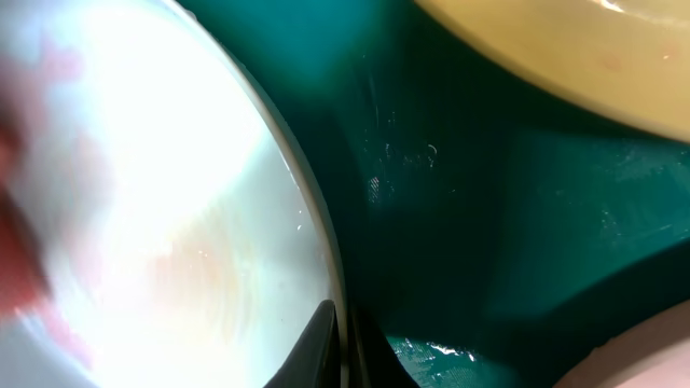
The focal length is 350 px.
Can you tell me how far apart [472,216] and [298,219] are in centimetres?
4.5

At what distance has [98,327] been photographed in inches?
5.34

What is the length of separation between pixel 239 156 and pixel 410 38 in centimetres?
5.4

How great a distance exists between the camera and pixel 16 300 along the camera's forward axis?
14.3 centimetres

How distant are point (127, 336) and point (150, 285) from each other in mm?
28

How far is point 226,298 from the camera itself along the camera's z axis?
11.2 centimetres

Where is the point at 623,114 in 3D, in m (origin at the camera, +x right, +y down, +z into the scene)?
(0.054, -0.015, 0.067)

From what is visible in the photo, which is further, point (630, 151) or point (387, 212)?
point (387, 212)

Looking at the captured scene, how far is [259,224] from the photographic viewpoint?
0.332 ft

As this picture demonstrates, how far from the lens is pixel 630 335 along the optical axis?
0.253ft

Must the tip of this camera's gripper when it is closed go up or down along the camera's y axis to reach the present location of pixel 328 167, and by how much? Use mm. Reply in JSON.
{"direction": "up", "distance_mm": 41}

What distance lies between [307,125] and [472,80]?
0.042 meters

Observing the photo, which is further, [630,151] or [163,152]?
[163,152]

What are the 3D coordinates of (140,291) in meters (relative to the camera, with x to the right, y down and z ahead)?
(-0.072, 0.035, 0.124)

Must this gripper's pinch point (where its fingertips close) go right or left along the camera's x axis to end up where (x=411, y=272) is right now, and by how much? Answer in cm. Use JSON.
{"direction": "right", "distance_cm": 1.9}

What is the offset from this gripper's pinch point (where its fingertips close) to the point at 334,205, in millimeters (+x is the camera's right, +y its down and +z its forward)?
(-2, -31, 0)

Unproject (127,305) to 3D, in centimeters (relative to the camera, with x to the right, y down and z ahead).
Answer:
(-7.9, 4.2, 12.8)

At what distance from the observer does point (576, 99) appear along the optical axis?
0.069 metres

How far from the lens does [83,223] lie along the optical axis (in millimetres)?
127

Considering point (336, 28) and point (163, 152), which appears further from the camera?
point (163, 152)

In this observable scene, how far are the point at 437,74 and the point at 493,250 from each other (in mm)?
44

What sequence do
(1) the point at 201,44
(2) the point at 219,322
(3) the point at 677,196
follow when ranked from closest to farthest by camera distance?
(3) the point at 677,196 → (1) the point at 201,44 → (2) the point at 219,322

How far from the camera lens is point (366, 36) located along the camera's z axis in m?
0.082

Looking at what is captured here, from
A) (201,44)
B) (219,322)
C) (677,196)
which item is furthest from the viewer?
(219,322)

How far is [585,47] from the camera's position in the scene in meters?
0.065

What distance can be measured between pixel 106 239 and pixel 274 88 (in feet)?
0.284

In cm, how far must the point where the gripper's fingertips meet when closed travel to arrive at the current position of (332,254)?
1.8
